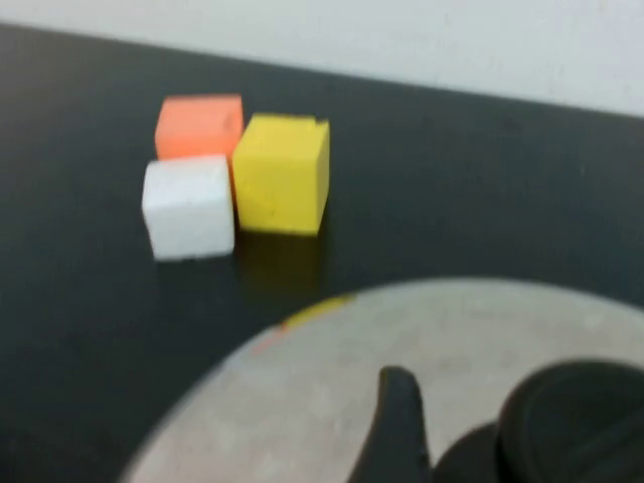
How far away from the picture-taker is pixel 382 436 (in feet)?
0.297

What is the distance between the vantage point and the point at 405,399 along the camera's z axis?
10.2 cm
